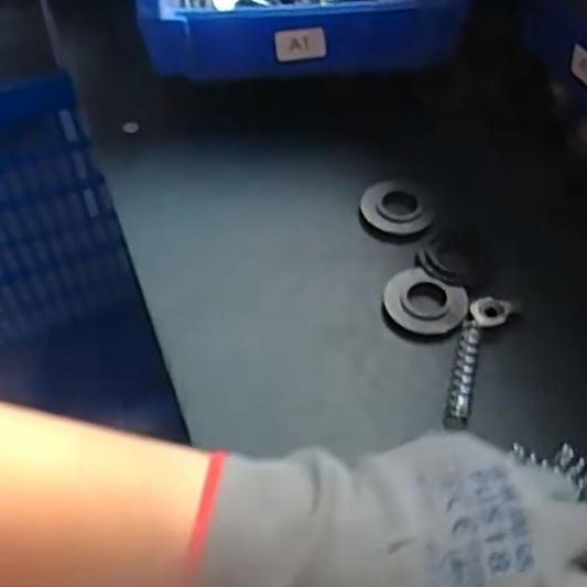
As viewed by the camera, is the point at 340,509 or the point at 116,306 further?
the point at 116,306

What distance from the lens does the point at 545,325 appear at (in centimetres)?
39.3

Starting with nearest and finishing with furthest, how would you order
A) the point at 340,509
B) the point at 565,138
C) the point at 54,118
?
the point at 340,509
the point at 565,138
the point at 54,118

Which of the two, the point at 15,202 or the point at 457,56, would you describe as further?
the point at 15,202

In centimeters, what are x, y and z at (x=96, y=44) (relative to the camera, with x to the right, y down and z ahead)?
(-14.9, -19.0, 60.4)

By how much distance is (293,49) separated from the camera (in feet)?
1.519

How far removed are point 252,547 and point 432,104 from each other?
1.133ft

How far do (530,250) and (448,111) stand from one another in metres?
0.126

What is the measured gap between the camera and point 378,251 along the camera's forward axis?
430mm

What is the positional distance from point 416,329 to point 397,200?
93 mm

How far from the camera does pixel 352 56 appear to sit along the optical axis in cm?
46.6

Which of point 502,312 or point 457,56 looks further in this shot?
point 457,56

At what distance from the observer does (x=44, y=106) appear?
857 mm

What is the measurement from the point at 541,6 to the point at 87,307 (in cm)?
78.1

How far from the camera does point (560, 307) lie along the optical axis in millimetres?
398

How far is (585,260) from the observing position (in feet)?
1.365

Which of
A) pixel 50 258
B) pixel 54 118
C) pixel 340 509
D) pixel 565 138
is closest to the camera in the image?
pixel 340 509

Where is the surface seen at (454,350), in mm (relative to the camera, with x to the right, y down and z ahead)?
(81, 29, 385)

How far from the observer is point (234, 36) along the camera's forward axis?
1.499 feet

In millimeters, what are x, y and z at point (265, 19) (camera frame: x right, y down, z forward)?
(-15, -159, 450)

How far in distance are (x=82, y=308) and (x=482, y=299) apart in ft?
2.608

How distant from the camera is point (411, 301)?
0.402m

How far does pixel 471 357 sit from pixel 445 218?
0.101 m
